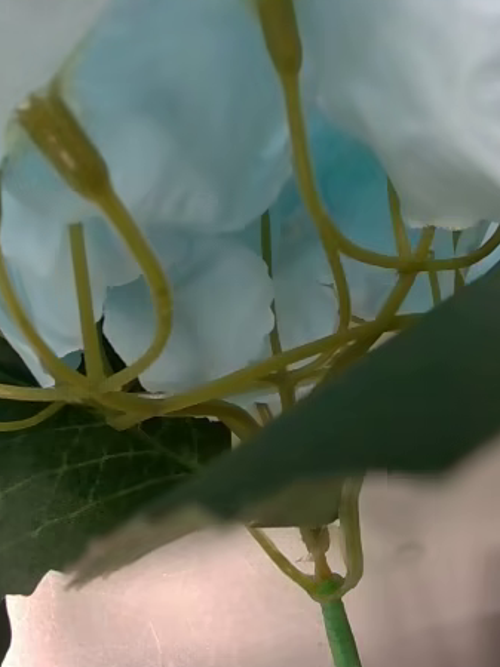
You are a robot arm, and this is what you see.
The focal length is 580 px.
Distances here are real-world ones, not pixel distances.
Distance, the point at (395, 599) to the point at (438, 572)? About 0.5 inches.
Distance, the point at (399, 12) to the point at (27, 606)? About 5.4 inches.
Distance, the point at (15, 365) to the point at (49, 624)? About 2.9 inches.
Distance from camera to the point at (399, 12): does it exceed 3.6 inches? No.
